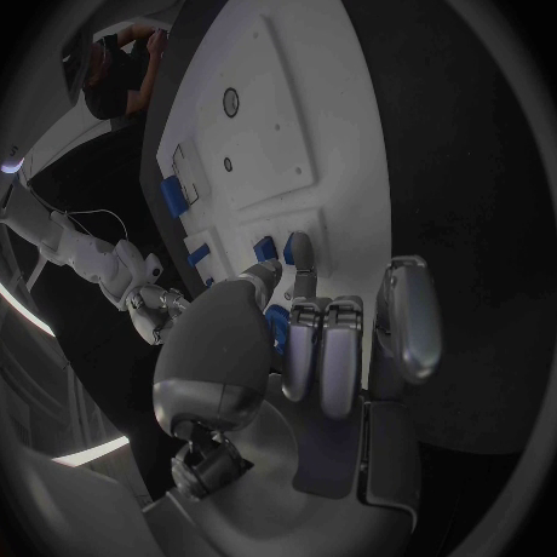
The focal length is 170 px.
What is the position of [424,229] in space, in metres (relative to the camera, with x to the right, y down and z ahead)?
(0.103, -0.028, 0.088)

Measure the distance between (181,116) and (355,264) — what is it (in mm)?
282

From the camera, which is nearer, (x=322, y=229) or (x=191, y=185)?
(x=322, y=229)

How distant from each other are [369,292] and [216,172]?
20.8 cm

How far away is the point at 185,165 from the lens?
18.8 centimetres

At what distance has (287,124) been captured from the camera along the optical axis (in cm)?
10.1

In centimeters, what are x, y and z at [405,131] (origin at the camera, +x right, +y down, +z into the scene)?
(7.9, -7.4, 7.0)

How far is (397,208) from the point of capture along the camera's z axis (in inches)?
3.76

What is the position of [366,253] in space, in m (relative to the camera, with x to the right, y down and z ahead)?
(0.070, -0.016, 0.122)

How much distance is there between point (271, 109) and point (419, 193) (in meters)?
0.12

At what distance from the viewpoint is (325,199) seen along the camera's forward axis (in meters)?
0.12

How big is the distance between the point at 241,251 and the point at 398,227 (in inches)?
7.63

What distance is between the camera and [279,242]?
16.5cm

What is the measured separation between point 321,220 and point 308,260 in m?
0.03

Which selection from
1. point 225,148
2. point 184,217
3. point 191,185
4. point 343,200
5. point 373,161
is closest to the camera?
point 373,161

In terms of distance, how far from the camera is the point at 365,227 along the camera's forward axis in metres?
0.11

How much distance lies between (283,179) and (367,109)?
7.6 centimetres

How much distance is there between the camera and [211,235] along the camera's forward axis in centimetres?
24.7

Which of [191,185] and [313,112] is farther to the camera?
[191,185]

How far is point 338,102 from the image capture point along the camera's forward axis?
0.264 ft

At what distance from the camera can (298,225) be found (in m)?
0.14

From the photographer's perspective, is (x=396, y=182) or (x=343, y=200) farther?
(x=343, y=200)

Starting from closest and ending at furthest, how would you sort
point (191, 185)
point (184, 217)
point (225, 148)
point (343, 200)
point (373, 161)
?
1. point (373, 161)
2. point (343, 200)
3. point (225, 148)
4. point (191, 185)
5. point (184, 217)
